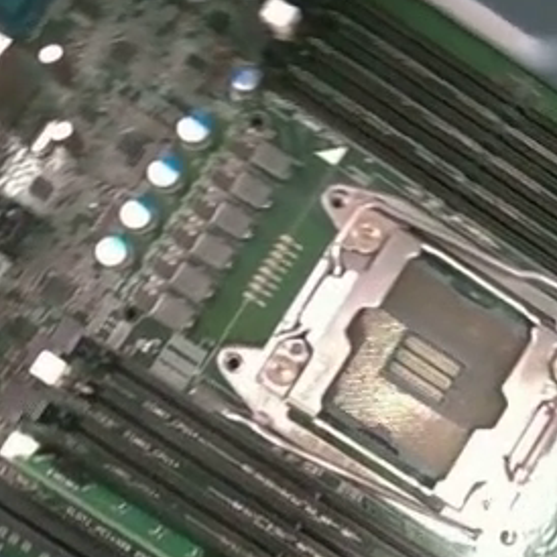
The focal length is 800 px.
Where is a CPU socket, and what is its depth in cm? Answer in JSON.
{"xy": [427, 364], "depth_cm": 23.2}
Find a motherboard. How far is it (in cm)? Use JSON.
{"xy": [283, 332], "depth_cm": 22.9}
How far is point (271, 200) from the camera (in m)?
0.232
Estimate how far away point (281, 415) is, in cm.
23.0
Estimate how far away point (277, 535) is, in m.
0.231
